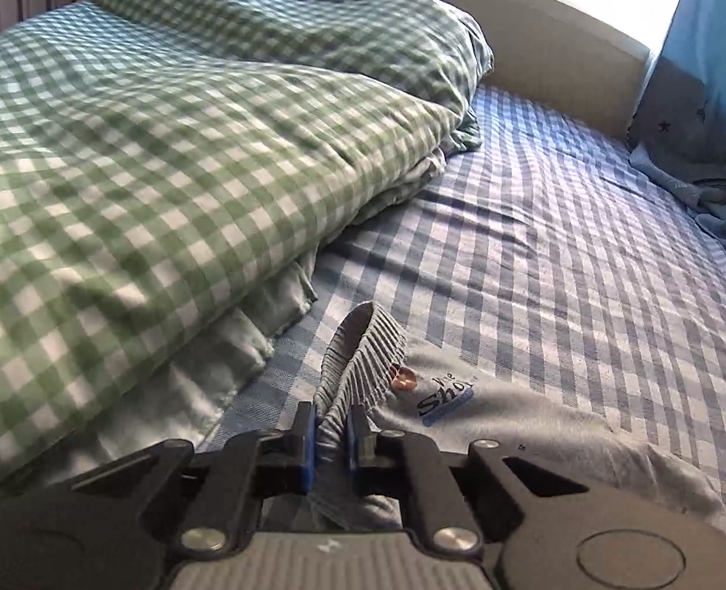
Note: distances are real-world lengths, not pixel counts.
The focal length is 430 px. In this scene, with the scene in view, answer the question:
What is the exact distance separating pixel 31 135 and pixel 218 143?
14.1 centimetres

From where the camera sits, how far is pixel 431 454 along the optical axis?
0.089 metres

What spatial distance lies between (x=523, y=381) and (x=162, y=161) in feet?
0.964

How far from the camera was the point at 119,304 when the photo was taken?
0.172m

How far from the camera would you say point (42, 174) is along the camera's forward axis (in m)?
0.188

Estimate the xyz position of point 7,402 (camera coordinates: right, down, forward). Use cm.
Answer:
(-13.9, 4.2, 12.3)

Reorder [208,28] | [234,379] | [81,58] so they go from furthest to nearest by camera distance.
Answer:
1. [208,28]
2. [81,58]
3. [234,379]

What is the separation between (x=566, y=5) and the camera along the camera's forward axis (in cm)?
78.1

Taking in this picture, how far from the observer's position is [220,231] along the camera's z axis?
8.49 inches

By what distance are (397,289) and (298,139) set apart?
0.143 m

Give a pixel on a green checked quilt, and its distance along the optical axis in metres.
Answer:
(94, 170), 0.205 metres

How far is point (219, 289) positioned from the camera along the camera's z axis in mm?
212

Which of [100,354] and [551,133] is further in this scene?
[551,133]

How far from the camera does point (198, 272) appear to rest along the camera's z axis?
202mm

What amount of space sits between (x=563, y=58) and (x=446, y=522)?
113.3 cm

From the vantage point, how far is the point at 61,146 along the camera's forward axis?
0.710 feet

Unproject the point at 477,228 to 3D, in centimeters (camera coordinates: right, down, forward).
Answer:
(12.2, -7.0, 44.1)

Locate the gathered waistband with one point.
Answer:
[366, 344]

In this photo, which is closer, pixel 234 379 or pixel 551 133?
pixel 234 379
